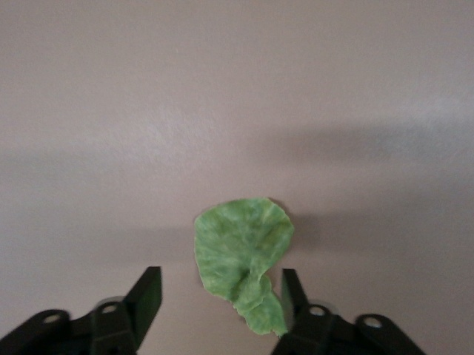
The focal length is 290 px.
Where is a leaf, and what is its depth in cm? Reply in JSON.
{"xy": [241, 254], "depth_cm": 26.3}
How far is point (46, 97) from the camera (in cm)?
26.6
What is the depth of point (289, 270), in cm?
15.0
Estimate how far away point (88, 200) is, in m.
0.276
